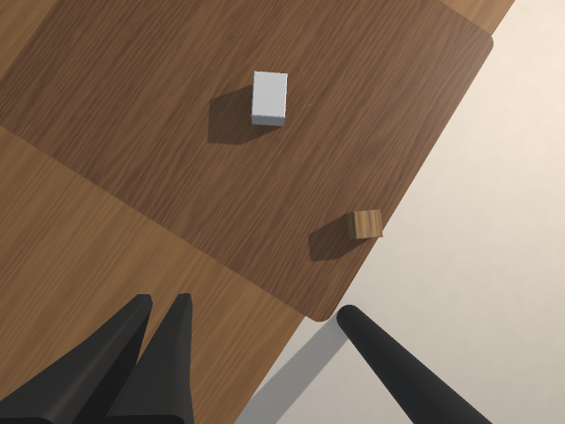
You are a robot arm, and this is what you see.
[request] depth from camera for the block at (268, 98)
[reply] Close to 34 centimeters.
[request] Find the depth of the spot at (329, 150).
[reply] 37 centimeters from the camera.
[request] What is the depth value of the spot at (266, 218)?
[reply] I'd estimate 36 centimeters.
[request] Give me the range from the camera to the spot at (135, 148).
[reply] Somewhere near 36 centimeters.
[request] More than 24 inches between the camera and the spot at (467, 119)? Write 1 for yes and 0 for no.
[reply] 1
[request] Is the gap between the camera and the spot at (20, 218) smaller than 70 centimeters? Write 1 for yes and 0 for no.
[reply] 1
